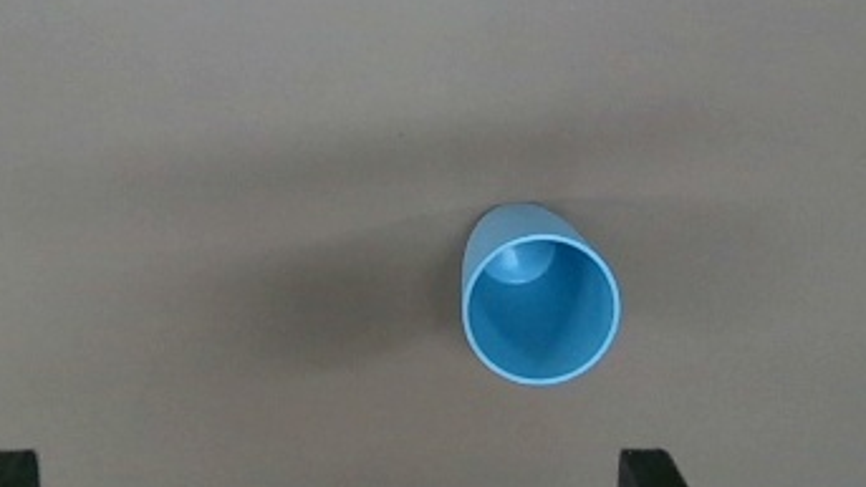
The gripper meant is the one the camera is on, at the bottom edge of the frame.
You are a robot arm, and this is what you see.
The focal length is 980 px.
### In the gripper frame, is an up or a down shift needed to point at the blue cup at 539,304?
down

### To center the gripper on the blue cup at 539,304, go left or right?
right

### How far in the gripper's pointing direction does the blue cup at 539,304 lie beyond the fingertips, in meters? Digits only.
0.392

